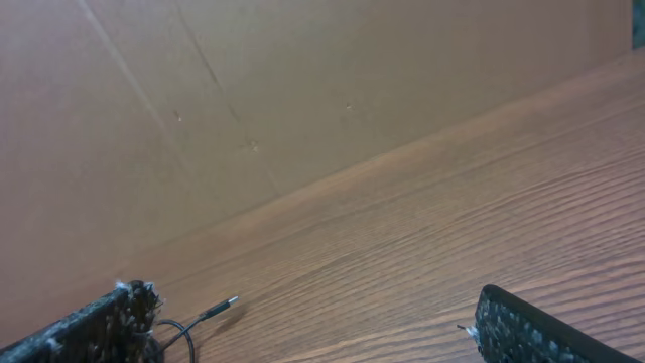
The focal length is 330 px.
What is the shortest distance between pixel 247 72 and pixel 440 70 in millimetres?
335

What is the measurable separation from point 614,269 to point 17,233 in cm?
99.9

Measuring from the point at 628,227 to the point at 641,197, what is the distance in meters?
0.045

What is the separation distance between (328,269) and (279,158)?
0.941 feet

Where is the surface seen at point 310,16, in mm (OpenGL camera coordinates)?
(-14, 267, -531)

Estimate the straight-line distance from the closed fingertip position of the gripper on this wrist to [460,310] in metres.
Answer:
0.235

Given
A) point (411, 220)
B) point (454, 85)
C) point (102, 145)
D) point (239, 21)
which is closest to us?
point (411, 220)

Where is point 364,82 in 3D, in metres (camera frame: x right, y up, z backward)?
(0.078, 0.171, -0.573)

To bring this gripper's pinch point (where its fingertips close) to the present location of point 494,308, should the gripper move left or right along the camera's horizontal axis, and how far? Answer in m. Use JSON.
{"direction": "right", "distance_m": 0.046}

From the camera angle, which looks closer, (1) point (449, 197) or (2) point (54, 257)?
(1) point (449, 197)

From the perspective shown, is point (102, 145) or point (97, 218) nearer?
point (102, 145)

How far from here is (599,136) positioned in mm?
397

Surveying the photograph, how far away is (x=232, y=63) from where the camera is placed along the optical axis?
22.11 inches

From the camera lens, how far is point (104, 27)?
1.773 ft

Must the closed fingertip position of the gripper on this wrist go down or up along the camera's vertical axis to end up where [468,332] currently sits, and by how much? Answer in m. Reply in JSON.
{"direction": "down", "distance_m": 0.087}

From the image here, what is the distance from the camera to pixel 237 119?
602 mm

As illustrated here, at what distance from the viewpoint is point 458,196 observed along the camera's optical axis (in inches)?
16.43

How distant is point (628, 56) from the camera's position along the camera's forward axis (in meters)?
0.535

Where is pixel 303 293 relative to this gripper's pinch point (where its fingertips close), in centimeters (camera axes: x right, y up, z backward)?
(-1.8, -9.9, -29.0)

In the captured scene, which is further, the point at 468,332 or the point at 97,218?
the point at 97,218

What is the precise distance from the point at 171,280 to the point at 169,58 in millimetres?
381

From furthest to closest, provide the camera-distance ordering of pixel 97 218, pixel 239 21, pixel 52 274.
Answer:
pixel 52 274
pixel 97 218
pixel 239 21

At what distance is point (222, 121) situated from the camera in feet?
1.979

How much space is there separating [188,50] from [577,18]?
64.7 centimetres

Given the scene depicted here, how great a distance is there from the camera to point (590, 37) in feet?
1.774

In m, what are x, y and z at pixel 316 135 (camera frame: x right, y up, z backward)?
(-0.005, 0.083, -0.613)

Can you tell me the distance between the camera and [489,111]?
58.8cm
